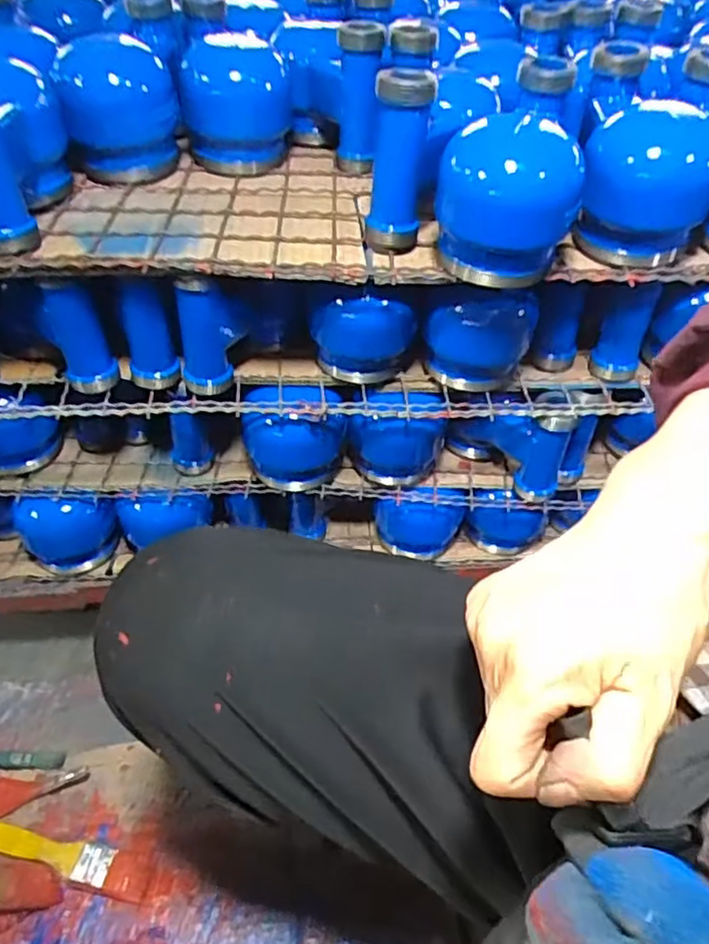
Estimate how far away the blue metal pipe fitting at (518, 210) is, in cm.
44.7
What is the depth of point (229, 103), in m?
0.535
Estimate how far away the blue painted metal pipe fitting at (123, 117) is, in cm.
55.1
